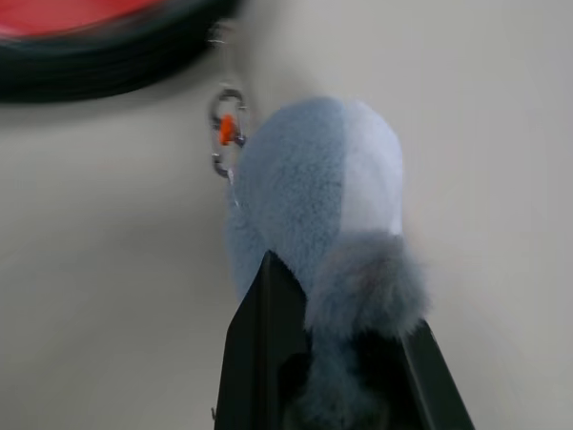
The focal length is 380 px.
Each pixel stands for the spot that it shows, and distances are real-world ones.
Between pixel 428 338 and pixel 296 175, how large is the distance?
0.144 feet

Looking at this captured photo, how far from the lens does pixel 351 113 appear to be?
102mm

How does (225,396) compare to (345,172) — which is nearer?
(225,396)

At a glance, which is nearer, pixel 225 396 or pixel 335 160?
pixel 225 396

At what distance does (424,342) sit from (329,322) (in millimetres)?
17

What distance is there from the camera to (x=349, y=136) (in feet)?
0.312

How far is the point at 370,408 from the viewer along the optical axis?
0.062 metres

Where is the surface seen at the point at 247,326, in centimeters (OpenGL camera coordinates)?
(-0.7, -2.0, -6.7)

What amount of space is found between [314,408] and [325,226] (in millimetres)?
34

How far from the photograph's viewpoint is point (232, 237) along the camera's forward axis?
11.4cm

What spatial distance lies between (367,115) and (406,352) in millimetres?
68

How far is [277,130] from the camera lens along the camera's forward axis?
0.099 m

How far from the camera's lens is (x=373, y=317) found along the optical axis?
63 mm

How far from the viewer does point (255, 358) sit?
0.202 ft

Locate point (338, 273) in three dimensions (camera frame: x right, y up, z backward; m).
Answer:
(0.009, -0.010, -0.067)

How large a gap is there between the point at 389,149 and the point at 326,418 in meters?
0.073

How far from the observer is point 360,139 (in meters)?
0.097

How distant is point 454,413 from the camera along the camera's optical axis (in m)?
0.058

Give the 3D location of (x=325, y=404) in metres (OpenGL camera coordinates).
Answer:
(0.006, -0.031, -0.061)
